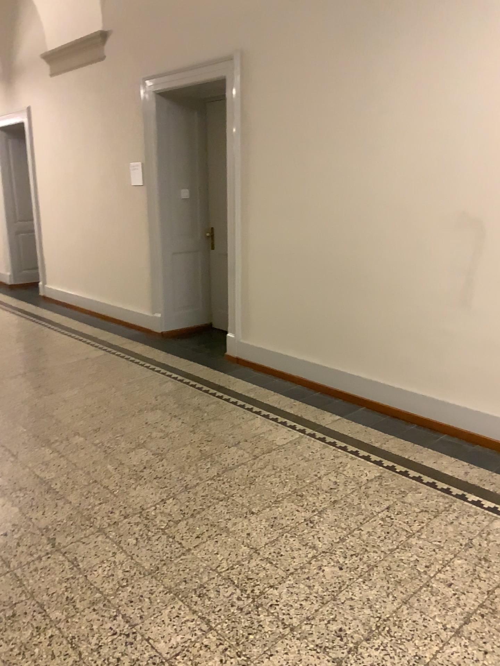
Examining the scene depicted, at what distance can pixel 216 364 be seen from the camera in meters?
4.77

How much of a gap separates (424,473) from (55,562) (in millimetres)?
1896

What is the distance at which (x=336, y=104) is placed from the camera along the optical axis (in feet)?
12.3

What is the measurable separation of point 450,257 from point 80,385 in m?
2.86

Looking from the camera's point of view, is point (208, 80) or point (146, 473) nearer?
point (146, 473)

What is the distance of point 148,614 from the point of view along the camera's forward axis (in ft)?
6.62

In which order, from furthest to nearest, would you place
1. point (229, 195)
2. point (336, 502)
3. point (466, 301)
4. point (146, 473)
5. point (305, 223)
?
point (229, 195) > point (305, 223) > point (466, 301) > point (146, 473) > point (336, 502)

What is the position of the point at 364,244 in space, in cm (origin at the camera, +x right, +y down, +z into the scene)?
(79, -55, 375)

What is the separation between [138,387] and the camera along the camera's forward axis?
4.27m

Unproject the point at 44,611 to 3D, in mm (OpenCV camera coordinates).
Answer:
(-753, 1052, 2027)

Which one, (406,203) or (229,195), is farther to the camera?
(229,195)

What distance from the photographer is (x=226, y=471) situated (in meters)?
3.05

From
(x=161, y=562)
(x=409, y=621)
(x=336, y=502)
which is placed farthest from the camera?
(x=336, y=502)

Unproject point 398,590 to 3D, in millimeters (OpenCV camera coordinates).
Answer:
(577, 1024, 2129)

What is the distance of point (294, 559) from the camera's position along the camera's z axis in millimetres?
2307

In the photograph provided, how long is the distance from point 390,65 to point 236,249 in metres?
1.86

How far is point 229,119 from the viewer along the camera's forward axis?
4.47 m

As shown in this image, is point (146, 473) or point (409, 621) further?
point (146, 473)

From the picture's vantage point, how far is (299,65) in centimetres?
392

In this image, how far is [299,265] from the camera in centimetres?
422

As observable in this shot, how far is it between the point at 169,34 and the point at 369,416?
3.70 m

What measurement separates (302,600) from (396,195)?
2.47m

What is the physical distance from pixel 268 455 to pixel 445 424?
3.80ft
